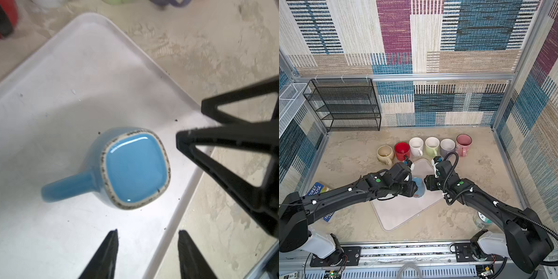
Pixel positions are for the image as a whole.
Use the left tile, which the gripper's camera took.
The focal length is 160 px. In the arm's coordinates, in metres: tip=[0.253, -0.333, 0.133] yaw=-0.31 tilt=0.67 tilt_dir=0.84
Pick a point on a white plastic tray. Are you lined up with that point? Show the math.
White plastic tray: at (30, 145)
Spot straight below the gripper: (119, 188)
Offset right in the picture ~ -0.102 m
Offset up in the picture ~ 0.052 m
Picture right, in the arm's axes = (cos(yaw), sin(yaw)) = (cos(-0.31), sin(-0.31)) = (0.952, -0.305)
Picture up, in the arm's axes = (-sin(yaw), cos(yaw)) = (0.305, 0.952)
Move = offset right * picture right + offset up * picture up = -0.102 * (0.952, -0.305) + 0.052 * (0.305, 0.952) = (-0.081, 0.081) m
Target = tip + move = (0.253, -0.333) + (-0.081, 0.081) = (0.172, -0.252) m
Distance to move = sqrt((-0.081)**2 + 0.081**2) = 0.115 m
Lined up (within 0.02 m)? 0.115 >= 0.02, so no
